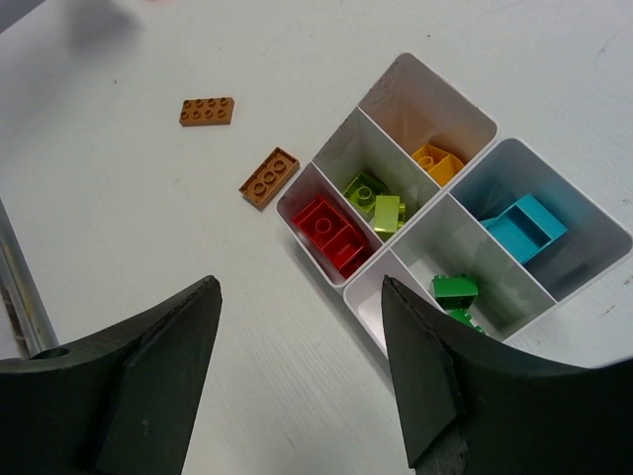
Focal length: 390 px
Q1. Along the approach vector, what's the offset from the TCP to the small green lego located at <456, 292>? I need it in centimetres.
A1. 7.5 centimeters ahead.

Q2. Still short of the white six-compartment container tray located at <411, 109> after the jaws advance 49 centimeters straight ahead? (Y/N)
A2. N

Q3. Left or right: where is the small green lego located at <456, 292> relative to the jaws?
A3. That's right.

